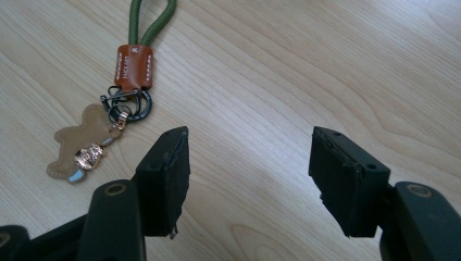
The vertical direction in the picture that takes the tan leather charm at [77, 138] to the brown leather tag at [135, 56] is up.
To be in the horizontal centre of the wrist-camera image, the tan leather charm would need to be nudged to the right.
